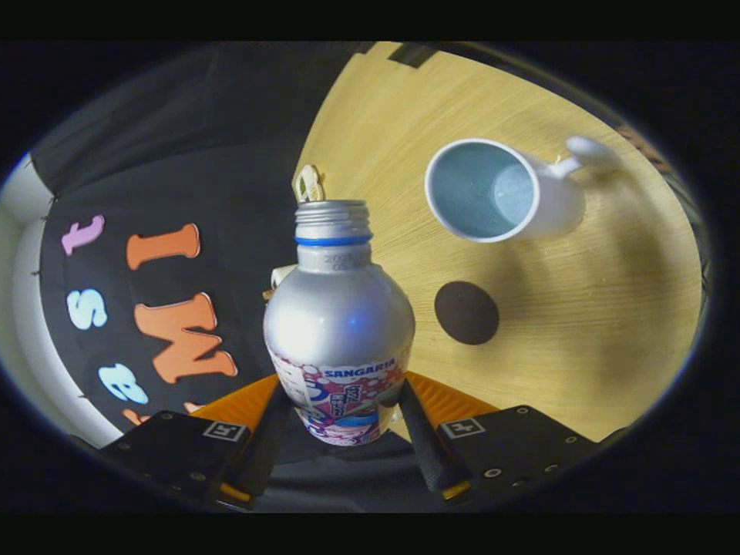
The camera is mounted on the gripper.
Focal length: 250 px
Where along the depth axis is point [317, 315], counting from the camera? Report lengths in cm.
About 8.3 cm
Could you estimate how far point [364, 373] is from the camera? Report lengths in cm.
About 8.7 cm
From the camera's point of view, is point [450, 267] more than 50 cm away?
No
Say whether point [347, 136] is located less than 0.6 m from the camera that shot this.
Yes
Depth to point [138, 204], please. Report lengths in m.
About 0.448 m
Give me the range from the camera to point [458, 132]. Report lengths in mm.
About 174 mm
